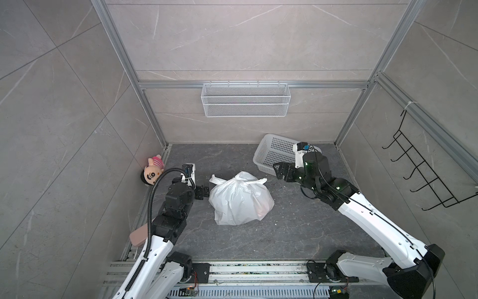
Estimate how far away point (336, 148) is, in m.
1.256
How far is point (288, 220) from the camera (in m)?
0.903
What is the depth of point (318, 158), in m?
0.527
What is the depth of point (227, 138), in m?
1.251
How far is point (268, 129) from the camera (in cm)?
118.6
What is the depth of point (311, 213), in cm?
92.7
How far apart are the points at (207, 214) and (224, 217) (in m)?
0.174
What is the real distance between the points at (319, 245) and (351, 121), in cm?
75.1
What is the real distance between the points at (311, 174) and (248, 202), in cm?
30.8
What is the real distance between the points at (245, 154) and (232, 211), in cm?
48.0
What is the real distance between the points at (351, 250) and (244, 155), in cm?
73.4
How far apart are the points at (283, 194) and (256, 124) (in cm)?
46.8
